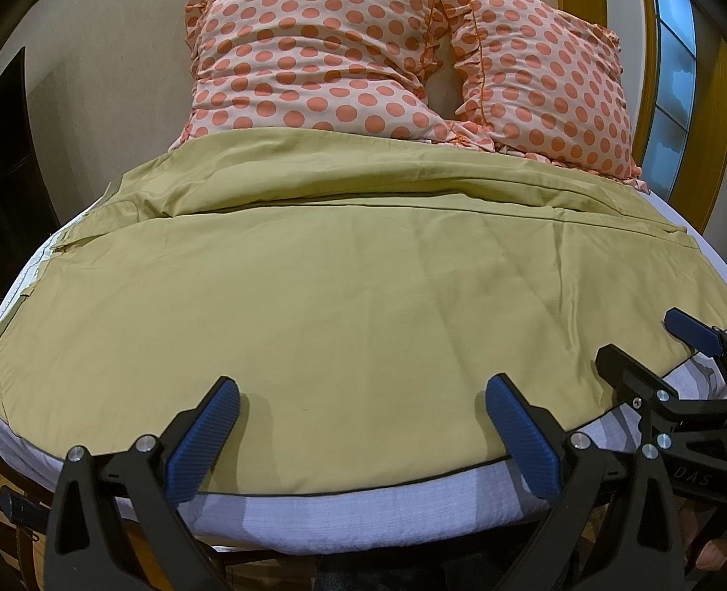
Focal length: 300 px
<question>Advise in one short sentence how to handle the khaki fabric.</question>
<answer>Pinch the khaki fabric gently at an edge and lift it slowly so it doesn't bunch up.</answer>
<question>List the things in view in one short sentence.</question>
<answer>In view are a khaki cloth on a pale padded surface, pillows with orange polka dots, black gripper parts with blue pads, and part of a hand.</answer>
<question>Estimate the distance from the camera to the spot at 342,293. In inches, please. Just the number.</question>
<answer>6.1</answer>
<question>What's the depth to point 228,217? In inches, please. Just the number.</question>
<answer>8.6</answer>
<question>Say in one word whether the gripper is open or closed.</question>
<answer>Open</answer>
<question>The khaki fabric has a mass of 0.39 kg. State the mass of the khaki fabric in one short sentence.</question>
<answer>The khaki fabric has a mass of 0.39 kg.</answer>
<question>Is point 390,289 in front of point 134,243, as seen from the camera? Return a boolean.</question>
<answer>True</answer>
